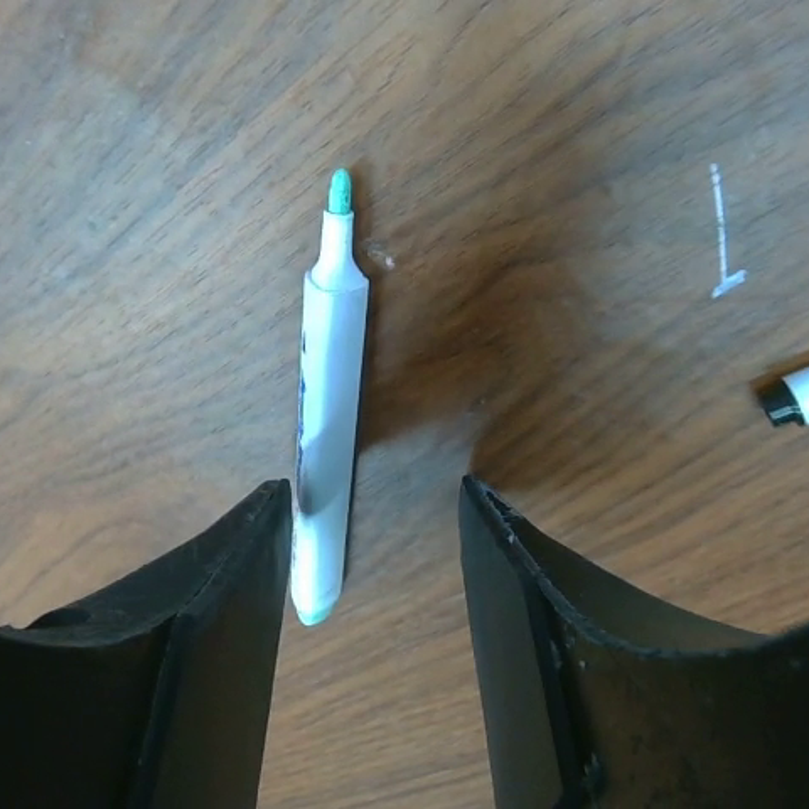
To grasp the white pen at (337, 287), the gripper must open about 0.012 m.
From the viewpoint of this photo, the white pen at (337, 287) is 0.127 m away.
